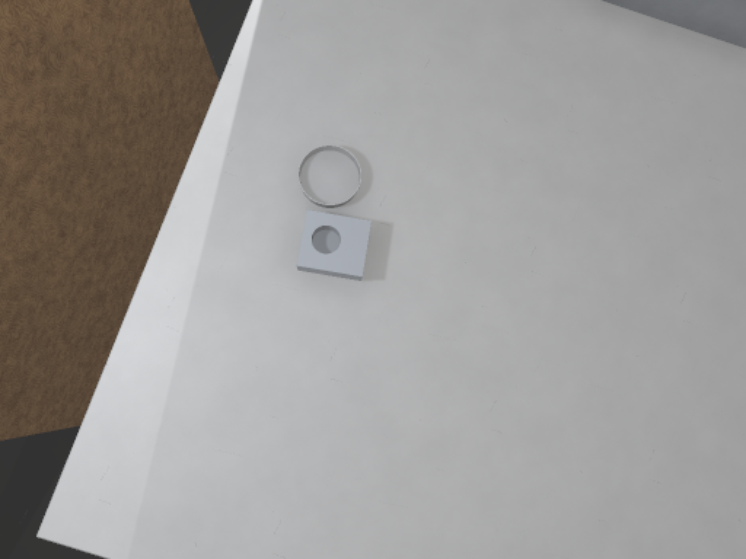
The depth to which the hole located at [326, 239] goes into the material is 0.021 meters.
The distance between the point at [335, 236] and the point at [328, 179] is 0.085 meters.
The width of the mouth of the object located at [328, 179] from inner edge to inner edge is 0.085 meters.
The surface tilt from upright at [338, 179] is 90 degrees.
